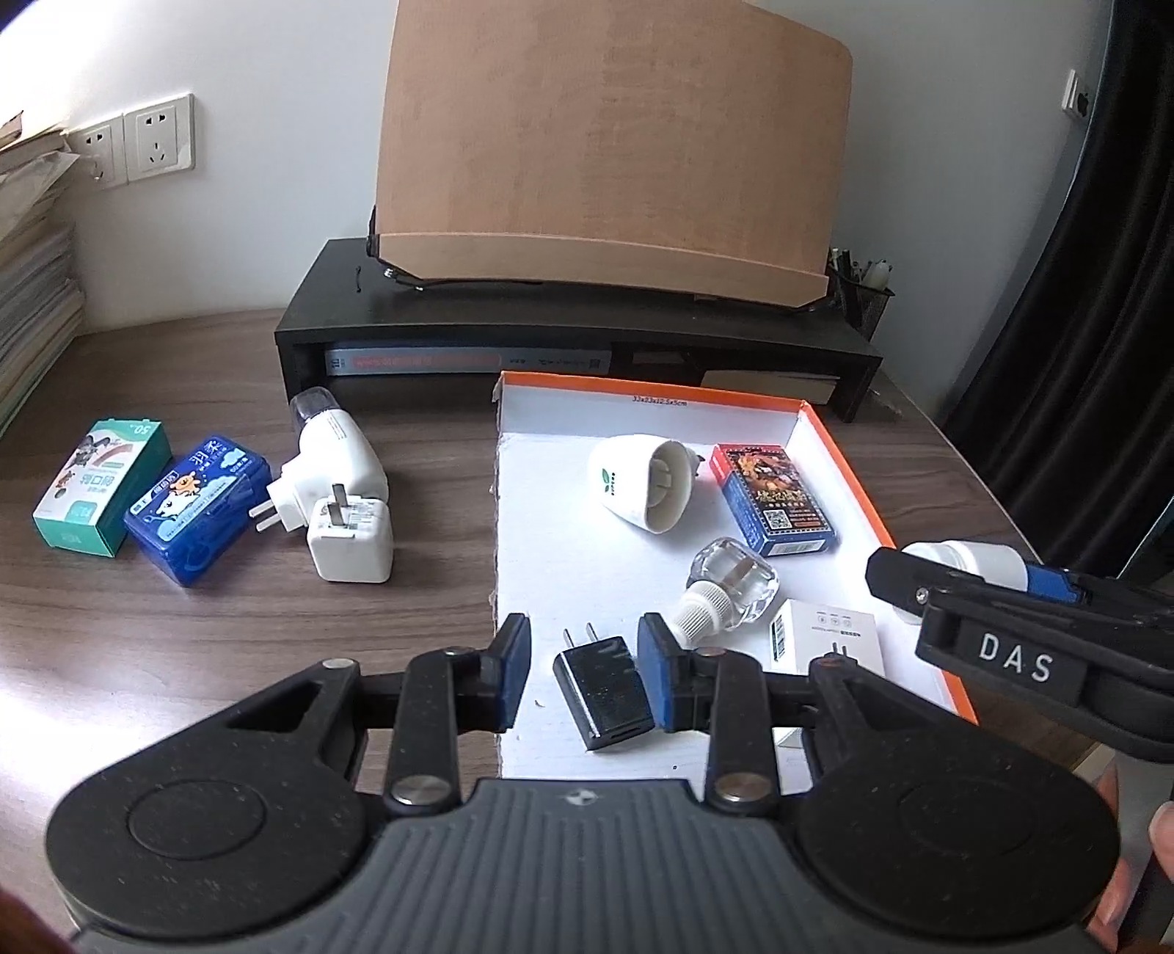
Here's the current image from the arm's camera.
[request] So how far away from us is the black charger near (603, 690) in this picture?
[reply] Around 9.1 in
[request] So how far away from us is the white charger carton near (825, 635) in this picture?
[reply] Around 10.2 in
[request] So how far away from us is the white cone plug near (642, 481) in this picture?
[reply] Around 11.4 in
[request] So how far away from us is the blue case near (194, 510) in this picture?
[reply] Around 9.8 in
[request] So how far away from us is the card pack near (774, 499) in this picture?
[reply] Around 13.5 in
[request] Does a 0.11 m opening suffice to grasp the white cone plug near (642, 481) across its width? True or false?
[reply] True
